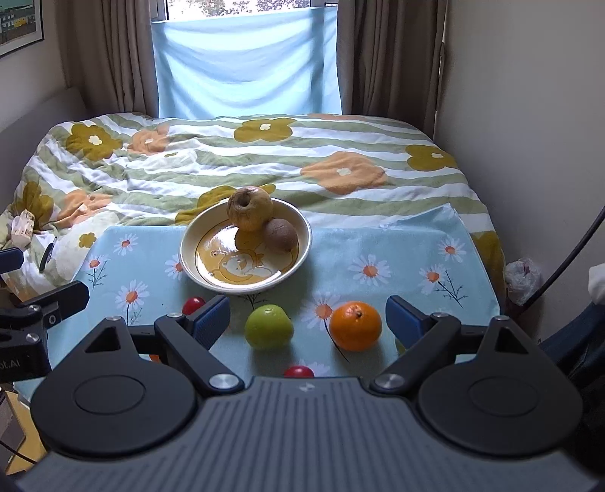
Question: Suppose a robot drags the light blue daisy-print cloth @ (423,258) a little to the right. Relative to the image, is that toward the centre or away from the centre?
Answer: away from the centre

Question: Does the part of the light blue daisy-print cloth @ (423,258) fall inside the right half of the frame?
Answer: yes

